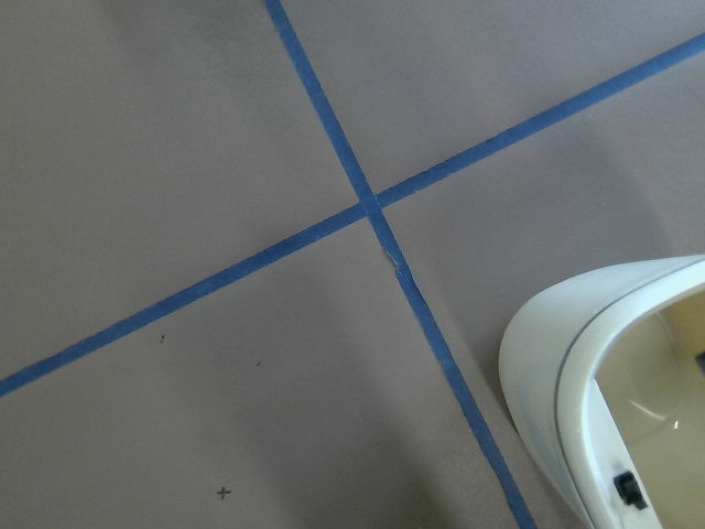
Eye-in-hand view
The distance between the lens and the spot at 17,289 is 13.1 inches.
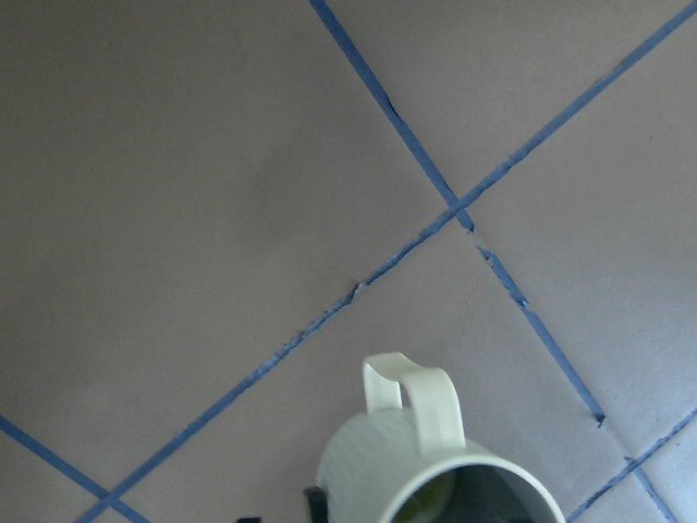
The distance between the lens and the spot at 244,461 is 18.1 inches.
